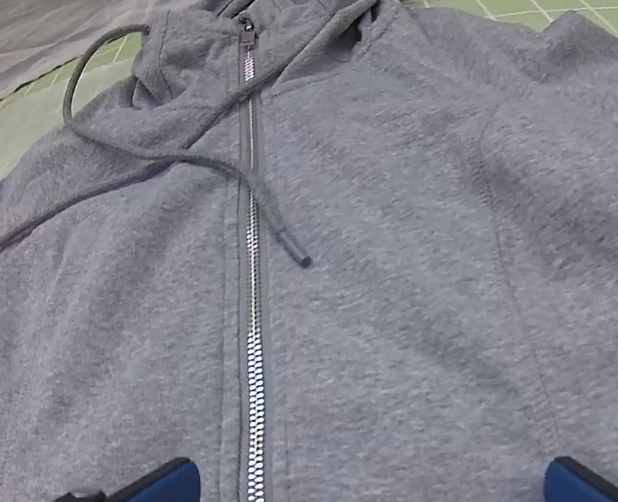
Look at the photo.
**Between point x=172, y=125 and the hoodie at x=402, y=234, what's closest to the camera?**
hoodie at x=402, y=234

**Distance of point x=125, y=408 from the lens in cm? Digits only.**
18.2

**From this vantage point, how far off is point x=268, y=444 in cm? Digits only.**
16.7

**How much distance separates the camera from point x=513, y=122 in cm? Digits only.**
21.6

**Judging by depth only, is point x=100, y=363 nearer to the viewer than point x=190, y=3? Reply YES or NO.**
YES.

**From the hoodie at x=402, y=234, how far is point x=125, y=408 in cm? Digits only.**
12.4

